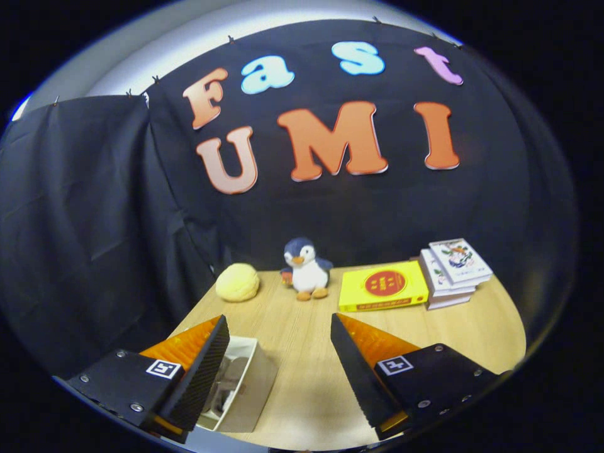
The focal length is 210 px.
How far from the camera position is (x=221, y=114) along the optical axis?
0.773 m

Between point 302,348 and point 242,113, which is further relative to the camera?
point 242,113

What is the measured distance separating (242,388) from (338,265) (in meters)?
0.719

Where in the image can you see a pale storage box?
[253,393]

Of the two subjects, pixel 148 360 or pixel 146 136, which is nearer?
pixel 148 360

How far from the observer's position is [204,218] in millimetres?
1058

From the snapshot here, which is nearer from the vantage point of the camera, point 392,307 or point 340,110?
point 392,307

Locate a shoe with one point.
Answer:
[228,380]

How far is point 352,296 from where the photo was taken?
57.3cm

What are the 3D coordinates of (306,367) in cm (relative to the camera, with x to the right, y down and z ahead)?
(2.3, 38.6, 38.9)

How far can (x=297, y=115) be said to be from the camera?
69.2 centimetres

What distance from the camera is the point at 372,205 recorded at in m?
0.748

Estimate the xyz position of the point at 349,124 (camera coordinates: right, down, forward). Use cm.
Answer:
(18.3, -42.5, 65.5)

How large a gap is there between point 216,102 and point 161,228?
0.812m

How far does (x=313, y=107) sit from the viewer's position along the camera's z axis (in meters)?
0.665

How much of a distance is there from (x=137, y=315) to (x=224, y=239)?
70.0cm

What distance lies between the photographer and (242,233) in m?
1.012

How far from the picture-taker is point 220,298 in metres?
0.722

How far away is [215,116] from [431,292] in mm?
1164
